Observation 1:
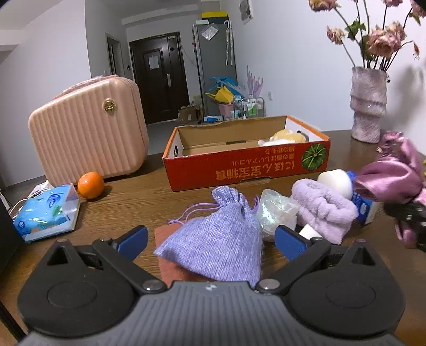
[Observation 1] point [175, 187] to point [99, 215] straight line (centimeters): 16
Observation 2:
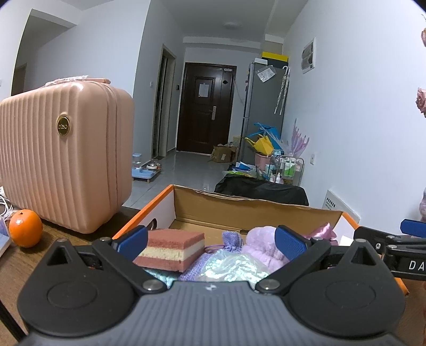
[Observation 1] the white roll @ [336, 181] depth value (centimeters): 24
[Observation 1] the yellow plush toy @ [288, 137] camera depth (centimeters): 41
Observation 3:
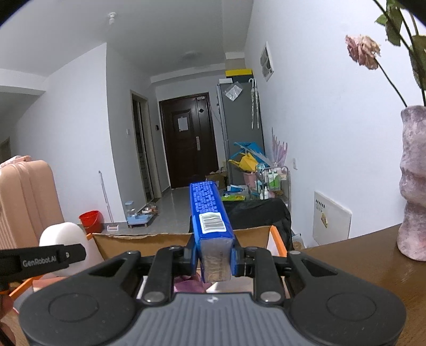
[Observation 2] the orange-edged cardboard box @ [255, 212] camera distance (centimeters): 34
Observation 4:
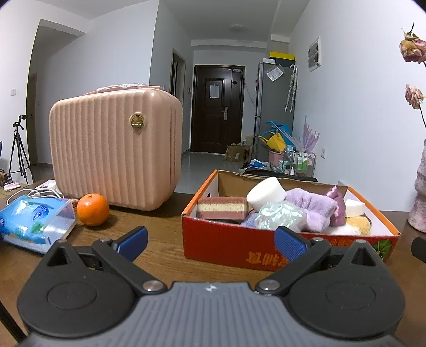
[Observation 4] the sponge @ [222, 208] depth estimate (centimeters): 28
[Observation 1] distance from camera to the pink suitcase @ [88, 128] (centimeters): 37
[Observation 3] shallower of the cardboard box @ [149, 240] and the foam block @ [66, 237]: foam block
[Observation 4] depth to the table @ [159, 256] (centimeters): 26
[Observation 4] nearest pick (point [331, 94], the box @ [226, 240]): box @ [226, 240]
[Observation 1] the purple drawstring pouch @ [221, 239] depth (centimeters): 17
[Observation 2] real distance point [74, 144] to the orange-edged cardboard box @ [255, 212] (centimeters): 30
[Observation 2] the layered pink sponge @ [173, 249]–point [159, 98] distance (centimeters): 357
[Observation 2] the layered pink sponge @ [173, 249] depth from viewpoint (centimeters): 18
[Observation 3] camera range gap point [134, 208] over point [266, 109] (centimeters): 67
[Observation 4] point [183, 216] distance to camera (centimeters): 24
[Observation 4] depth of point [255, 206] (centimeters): 31
